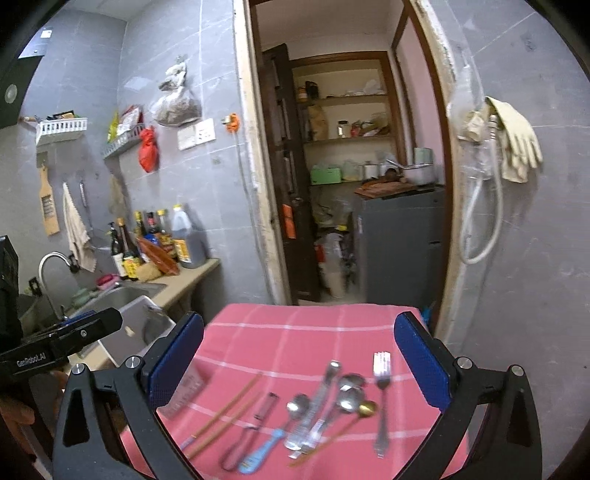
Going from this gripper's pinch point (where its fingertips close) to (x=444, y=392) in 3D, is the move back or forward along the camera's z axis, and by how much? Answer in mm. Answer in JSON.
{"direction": "back", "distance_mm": 76}

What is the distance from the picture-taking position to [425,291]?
3.705 feet

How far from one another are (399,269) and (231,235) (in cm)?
85.2

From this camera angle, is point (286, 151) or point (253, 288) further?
point (286, 151)

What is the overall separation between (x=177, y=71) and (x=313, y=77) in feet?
5.012

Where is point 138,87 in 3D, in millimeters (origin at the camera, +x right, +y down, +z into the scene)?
(-763, -778, 678)

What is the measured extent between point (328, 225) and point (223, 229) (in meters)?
1.360

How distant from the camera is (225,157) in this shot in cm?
73.5

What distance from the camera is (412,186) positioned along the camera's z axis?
1018 millimetres

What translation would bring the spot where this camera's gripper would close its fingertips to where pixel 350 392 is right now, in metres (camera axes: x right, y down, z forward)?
(0.076, 0.167, 0.142)

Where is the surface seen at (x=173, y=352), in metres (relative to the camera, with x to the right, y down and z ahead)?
(-0.047, 0.040, 0.072)

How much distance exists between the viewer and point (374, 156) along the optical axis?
1826mm

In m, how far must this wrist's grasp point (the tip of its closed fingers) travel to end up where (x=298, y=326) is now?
0.317

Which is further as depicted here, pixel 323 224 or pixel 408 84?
pixel 323 224

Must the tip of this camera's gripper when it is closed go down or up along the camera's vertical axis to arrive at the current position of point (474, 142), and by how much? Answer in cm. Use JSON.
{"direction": "up", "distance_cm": 36.4}

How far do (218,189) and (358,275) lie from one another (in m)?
1.095

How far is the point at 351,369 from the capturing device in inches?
12.60

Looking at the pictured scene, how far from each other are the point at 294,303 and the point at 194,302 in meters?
0.489

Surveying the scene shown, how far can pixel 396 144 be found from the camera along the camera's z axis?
5.323 feet

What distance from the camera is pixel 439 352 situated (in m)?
0.067

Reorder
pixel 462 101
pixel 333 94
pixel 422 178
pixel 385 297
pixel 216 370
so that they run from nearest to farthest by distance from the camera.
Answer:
pixel 216 370, pixel 462 101, pixel 422 178, pixel 385 297, pixel 333 94

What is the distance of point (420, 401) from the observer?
0.736ft

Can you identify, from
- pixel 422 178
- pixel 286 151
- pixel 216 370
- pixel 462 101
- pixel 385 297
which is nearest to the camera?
pixel 216 370

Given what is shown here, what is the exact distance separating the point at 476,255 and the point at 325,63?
1894mm

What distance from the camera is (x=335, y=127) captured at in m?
1.813

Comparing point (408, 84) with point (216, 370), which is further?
point (408, 84)

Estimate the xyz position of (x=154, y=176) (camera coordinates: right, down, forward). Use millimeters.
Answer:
(-626, -319, 824)
